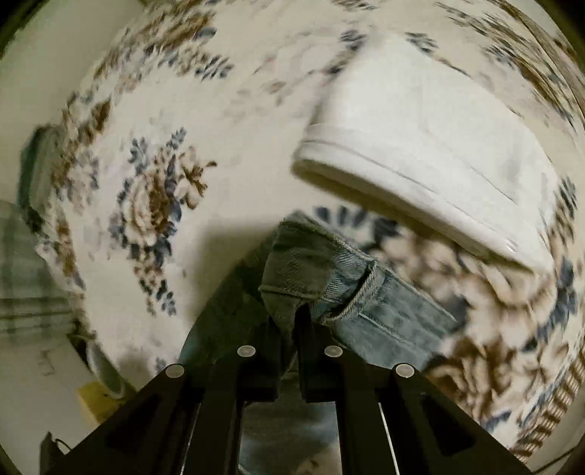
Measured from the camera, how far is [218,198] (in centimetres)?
21.6

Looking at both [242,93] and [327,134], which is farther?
[242,93]

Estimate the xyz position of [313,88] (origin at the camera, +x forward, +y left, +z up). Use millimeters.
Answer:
(206, -23, 158)

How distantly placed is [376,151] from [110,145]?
0.410 m

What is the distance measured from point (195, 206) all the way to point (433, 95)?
0.830 feet

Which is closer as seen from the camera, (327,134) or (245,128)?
(327,134)

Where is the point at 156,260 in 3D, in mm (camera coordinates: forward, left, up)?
(229, 155, -25)

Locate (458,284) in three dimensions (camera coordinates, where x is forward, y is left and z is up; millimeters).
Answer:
(158, -143, -39)

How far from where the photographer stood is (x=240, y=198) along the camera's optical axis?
0.690ft

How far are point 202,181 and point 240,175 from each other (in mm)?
44

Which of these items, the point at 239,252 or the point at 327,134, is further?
the point at 239,252

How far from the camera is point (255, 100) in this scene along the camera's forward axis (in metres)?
0.220

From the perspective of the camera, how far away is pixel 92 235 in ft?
0.884

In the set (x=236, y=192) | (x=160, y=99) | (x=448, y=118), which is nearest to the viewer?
(x=448, y=118)

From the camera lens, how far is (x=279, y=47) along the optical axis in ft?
0.737

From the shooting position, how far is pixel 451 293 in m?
0.158

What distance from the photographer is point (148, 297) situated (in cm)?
22.9

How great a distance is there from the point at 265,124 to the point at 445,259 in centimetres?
20.9

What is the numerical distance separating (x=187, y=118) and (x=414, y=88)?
0.255 m

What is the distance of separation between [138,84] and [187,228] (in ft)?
1.137

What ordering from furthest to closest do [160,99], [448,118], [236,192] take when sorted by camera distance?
[160,99] → [236,192] → [448,118]

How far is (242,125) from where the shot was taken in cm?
21.9

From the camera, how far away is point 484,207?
0.125m
